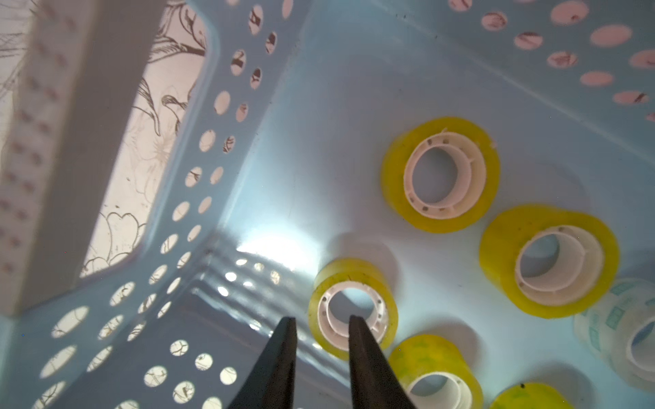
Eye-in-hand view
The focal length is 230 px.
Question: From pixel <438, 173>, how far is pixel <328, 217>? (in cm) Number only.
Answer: 6.1

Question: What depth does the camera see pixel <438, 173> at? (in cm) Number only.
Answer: 11.7

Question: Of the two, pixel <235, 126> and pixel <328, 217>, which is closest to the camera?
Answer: pixel <235, 126>

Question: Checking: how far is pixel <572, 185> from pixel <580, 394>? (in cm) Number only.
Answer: 11.2

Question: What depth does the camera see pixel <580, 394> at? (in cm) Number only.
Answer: 12.9

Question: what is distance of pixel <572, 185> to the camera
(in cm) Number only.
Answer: 11.2

